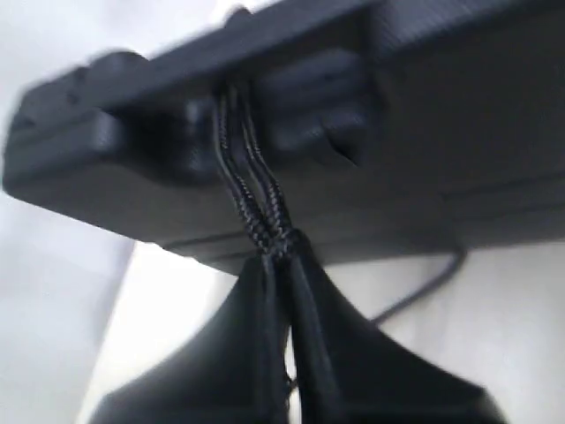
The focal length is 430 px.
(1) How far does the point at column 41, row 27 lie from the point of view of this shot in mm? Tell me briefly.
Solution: 373 mm, roughly.
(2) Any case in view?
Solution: Yes
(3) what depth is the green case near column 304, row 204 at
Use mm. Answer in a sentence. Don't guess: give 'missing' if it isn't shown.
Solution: missing
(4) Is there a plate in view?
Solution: No
